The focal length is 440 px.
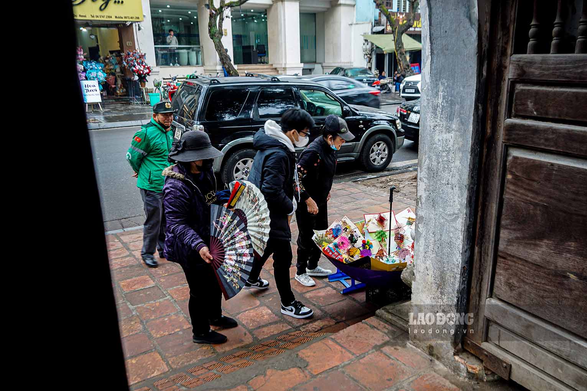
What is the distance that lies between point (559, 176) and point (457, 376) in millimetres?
1445

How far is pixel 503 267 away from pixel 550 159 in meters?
0.68

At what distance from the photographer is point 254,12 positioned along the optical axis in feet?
92.6

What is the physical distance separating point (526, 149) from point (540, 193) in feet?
0.79

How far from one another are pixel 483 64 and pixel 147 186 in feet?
12.3

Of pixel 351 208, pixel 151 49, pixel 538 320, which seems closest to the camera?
pixel 538 320

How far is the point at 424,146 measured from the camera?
2.87m

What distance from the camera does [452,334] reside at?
9.44ft

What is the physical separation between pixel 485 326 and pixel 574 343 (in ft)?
1.81

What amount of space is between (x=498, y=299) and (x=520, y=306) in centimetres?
16

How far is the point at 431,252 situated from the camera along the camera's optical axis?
2957mm

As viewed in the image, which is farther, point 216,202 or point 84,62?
point 84,62

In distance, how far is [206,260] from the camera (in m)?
3.15

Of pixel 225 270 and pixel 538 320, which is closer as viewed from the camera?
pixel 538 320

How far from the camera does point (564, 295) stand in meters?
2.27

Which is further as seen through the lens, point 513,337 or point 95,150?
point 95,150

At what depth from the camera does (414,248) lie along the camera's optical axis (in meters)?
3.11

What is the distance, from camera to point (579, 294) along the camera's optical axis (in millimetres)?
2205

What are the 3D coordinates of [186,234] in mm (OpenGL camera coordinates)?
(-775, -283, -3219)

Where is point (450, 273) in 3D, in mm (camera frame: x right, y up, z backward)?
(1000, -499, -2834)

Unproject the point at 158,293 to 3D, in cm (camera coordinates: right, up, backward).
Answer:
(-133, -97, -440)

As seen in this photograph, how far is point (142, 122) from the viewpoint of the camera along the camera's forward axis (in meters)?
15.6

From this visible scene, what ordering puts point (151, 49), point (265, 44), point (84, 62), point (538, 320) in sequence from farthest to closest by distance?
1. point (265, 44)
2. point (151, 49)
3. point (84, 62)
4. point (538, 320)
